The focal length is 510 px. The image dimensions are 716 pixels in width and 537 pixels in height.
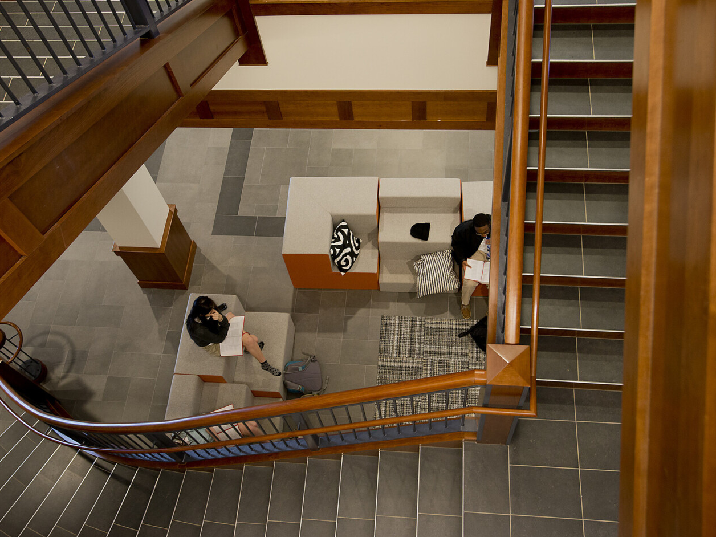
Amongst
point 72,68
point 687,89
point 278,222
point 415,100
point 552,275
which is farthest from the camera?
point 278,222

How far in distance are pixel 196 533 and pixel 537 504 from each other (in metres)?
2.66

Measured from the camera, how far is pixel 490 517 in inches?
117

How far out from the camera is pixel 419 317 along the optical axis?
548 cm

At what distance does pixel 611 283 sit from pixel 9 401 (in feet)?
16.4

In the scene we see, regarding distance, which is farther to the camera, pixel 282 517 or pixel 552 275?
pixel 282 517

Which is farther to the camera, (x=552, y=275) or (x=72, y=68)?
(x=552, y=275)

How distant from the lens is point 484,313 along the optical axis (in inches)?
213

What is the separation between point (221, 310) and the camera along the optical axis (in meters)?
5.03

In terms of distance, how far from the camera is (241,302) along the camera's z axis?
227 inches

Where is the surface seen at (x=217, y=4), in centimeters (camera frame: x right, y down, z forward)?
(-98, -184, 346)

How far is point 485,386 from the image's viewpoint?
8.48ft

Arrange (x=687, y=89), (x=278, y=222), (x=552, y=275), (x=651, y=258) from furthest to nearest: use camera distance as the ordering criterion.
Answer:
1. (x=278, y=222)
2. (x=552, y=275)
3. (x=651, y=258)
4. (x=687, y=89)

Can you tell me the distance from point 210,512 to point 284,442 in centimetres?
92

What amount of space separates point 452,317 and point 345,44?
9.57ft

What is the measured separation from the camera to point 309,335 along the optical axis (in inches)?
218

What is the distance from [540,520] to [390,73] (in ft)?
11.4

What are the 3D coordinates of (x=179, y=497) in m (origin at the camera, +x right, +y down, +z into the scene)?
(-1.52, 1.94, 4.35)

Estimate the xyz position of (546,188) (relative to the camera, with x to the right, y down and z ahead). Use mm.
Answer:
(1210, -513, 3309)

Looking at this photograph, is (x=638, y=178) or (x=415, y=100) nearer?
(x=638, y=178)

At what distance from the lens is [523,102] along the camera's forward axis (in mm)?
2767

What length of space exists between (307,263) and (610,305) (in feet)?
9.88

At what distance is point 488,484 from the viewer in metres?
3.06
